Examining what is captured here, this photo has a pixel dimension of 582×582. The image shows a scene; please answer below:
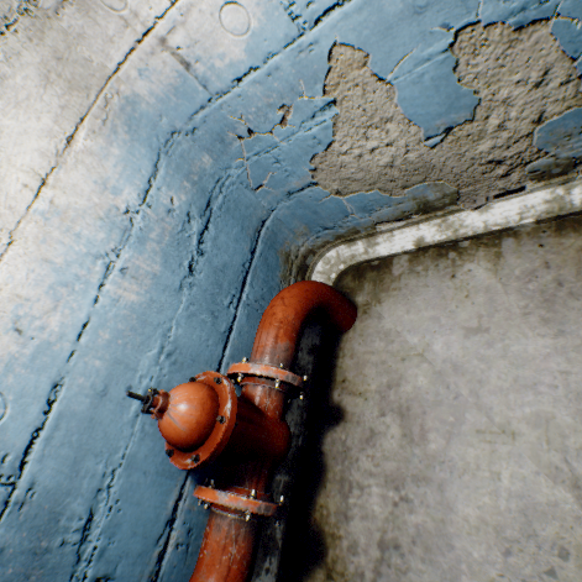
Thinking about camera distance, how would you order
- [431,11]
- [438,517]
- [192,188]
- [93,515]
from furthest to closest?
[192,188], [438,517], [93,515], [431,11]

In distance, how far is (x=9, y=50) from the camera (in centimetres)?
138

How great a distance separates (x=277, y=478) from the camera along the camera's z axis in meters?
1.99

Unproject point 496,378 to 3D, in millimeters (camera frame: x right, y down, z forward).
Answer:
(848, 366, 1669)

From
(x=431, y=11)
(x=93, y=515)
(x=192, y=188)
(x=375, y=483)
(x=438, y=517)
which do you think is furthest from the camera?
(x=192, y=188)

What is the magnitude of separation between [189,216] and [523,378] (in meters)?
1.60

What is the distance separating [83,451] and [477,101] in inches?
75.3

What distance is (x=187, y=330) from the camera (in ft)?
5.79

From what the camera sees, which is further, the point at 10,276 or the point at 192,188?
the point at 192,188

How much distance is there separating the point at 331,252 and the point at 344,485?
132 centimetres

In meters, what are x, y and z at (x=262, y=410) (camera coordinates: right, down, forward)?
(-0.12, 0.51, 1.66)

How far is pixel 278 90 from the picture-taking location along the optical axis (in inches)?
63.8

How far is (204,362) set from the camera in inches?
71.3

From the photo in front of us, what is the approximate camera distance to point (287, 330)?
184 centimetres

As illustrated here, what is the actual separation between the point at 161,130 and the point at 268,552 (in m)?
2.03

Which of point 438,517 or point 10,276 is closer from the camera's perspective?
point 10,276

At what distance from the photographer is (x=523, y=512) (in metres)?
1.41

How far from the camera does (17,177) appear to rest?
1.34 meters

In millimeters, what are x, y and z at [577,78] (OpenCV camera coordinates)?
(955, -709, 1369)

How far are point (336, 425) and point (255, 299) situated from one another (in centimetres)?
78

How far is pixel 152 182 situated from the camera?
1747 mm

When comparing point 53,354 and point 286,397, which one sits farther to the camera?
point 286,397

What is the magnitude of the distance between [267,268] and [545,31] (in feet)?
4.91
